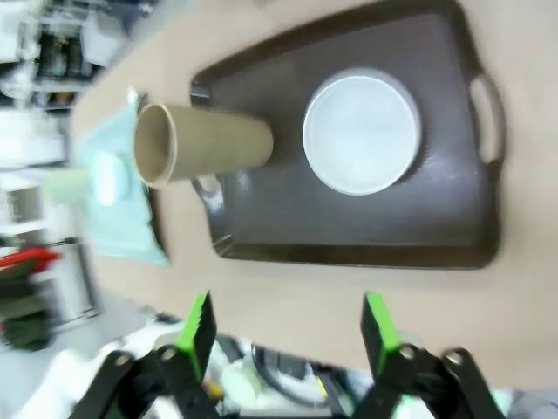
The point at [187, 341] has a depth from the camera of 108 millimeters.
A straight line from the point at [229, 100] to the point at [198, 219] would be 220 millimeters long.
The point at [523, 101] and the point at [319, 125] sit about 222 millimeters from each other.
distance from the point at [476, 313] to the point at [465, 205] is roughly 123 millimeters
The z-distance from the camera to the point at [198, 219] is 567 millimeters.
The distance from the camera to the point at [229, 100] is 469 millimeters.
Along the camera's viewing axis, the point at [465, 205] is 283 millimeters out.
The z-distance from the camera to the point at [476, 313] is 291 millimeters.
